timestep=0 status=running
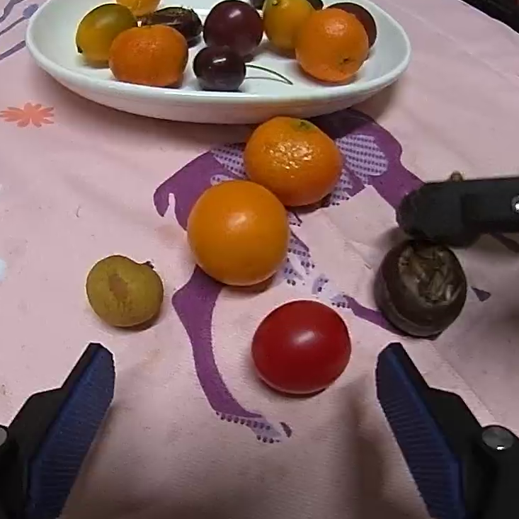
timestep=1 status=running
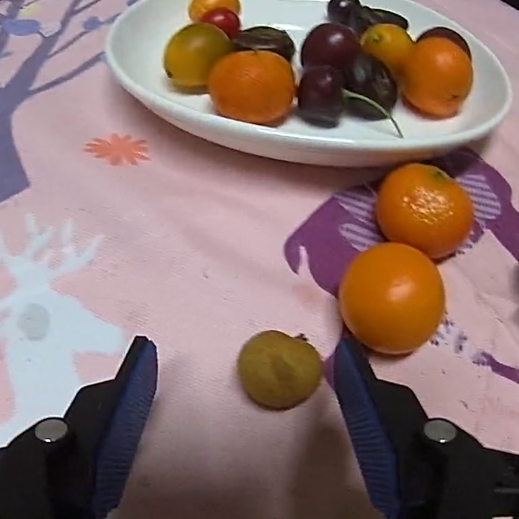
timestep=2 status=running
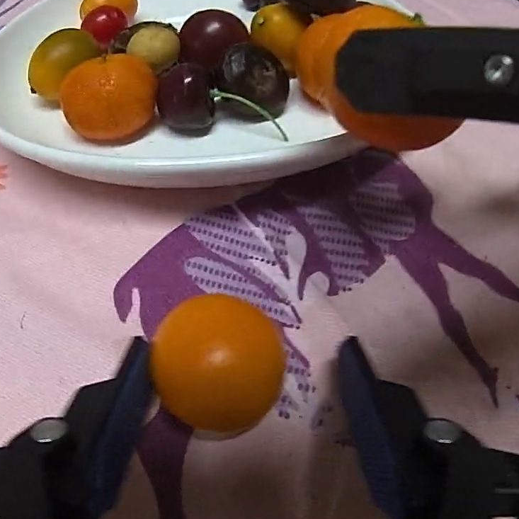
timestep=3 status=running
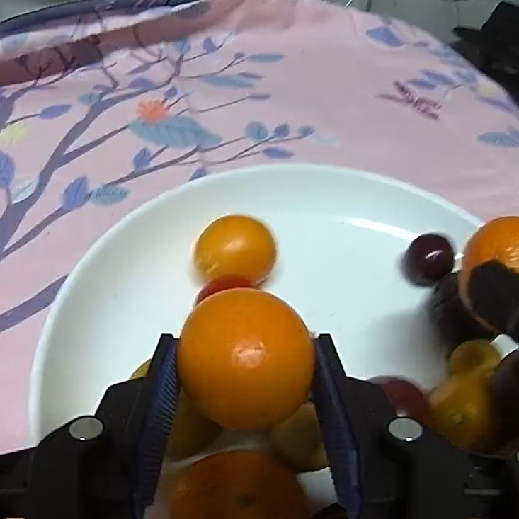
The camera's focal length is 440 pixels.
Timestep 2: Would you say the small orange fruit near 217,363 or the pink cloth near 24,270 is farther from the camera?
The pink cloth lies farther out.
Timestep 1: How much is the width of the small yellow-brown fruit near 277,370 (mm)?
Just about 28 mm.
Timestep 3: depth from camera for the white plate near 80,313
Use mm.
Somewhere near 166 mm.
